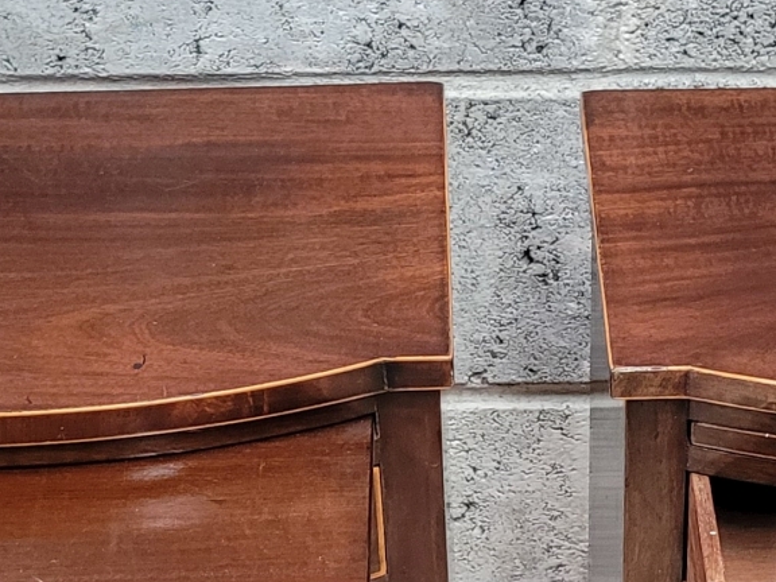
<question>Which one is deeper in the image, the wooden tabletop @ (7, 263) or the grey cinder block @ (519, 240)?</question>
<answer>the grey cinder block</answer>
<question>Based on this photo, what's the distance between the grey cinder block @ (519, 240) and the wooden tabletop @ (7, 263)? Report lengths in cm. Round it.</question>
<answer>approximately 40 cm</answer>
